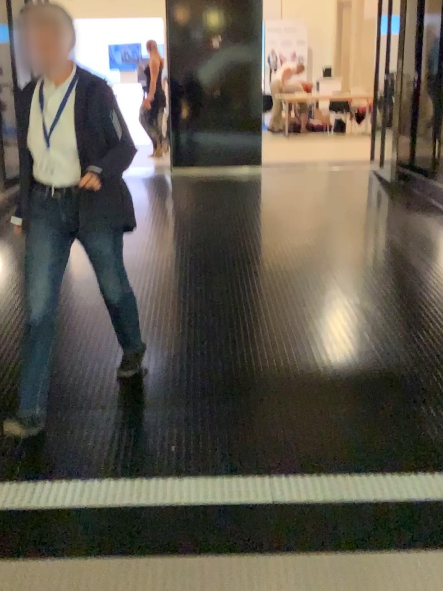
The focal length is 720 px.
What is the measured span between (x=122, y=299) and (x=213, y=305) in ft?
3.72

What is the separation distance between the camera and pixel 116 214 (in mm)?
2956

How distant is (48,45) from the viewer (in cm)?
280

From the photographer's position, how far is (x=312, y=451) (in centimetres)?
291

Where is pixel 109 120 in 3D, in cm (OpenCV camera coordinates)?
(-43, -68, 276)

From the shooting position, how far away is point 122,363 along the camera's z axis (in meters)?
3.50

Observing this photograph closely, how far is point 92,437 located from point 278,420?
2.62 feet

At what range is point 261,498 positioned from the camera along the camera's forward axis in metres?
2.59

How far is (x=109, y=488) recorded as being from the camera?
264 centimetres

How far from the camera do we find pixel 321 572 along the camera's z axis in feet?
7.40

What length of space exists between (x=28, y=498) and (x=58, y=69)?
5.47 feet

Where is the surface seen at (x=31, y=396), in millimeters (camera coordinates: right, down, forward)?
(-777, 415, 2942)

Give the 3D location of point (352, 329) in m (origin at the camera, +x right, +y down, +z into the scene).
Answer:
(0.73, 0.19, 4.02)

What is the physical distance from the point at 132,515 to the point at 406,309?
2308mm

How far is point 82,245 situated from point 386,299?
6.69 ft

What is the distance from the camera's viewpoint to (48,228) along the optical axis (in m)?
3.06

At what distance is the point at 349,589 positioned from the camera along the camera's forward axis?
2.19m
